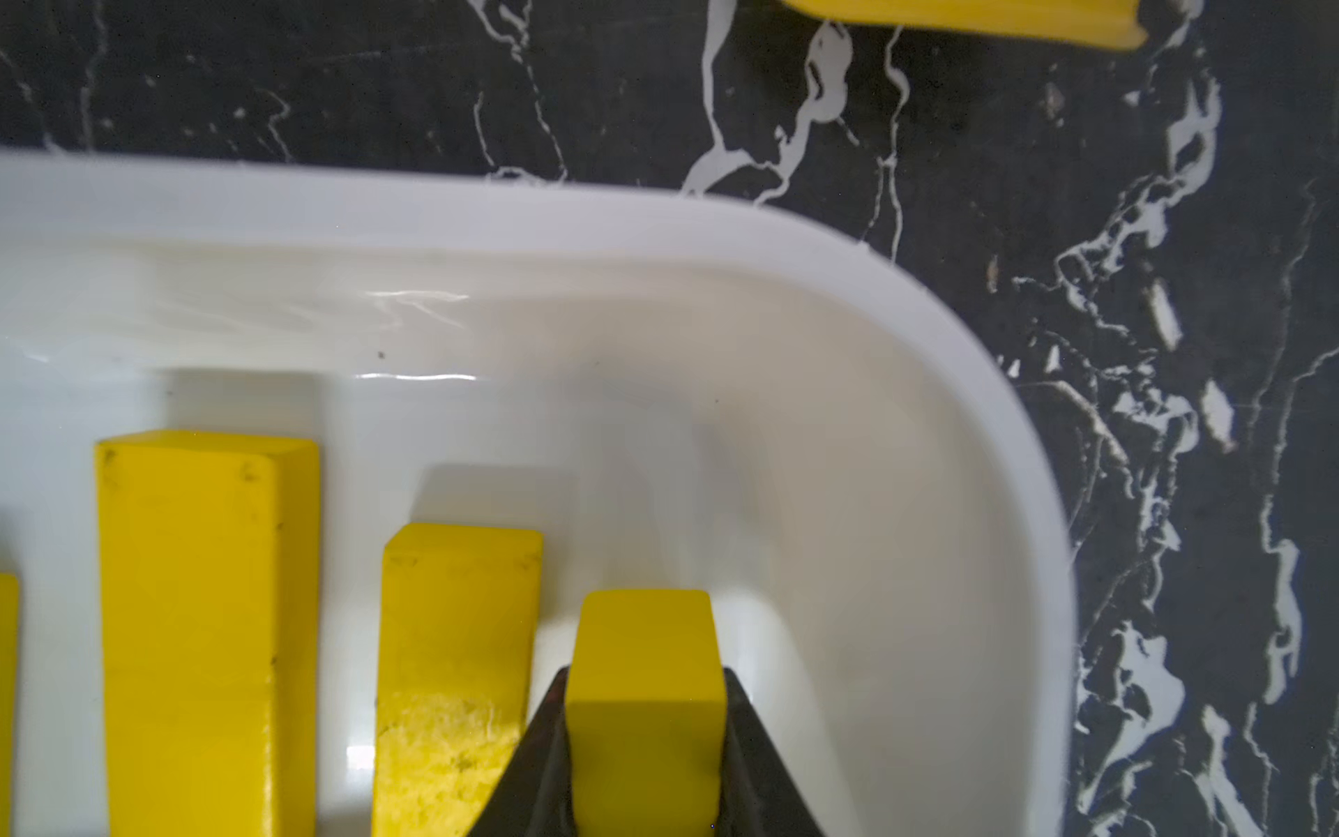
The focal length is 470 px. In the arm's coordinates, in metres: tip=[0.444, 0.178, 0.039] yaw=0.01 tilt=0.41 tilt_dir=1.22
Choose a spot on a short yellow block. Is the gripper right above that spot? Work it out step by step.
Short yellow block: pixel (646, 630)
Where the gripper would land: (652, 691)
Offset right in the picture ≈ -0.003 m
Offset up in the picture ≈ 0.016 m
Picture right, in the arm's axes = (cos(yaw), sin(yaw)) = (cos(0.01), sin(0.01)) = (1.000, 0.010)
Picture up, in the arm's axes = (-sin(yaw), cos(yaw)) = (-0.010, 1.000)
Move = offset right × picture right + offset up × picture up = -0.003 × (1.000, 0.010) + 0.016 × (-0.010, 1.000) = (-0.003, 0.016) m
New position = tip + move = (0.444, 0.178) + (-0.003, 0.016) = (0.441, 0.194) m
Length of the move = √((-0.003)² + 0.016²) = 0.016 m
Lined up (within 0.02 m)? 0.016 < 0.02, so yes
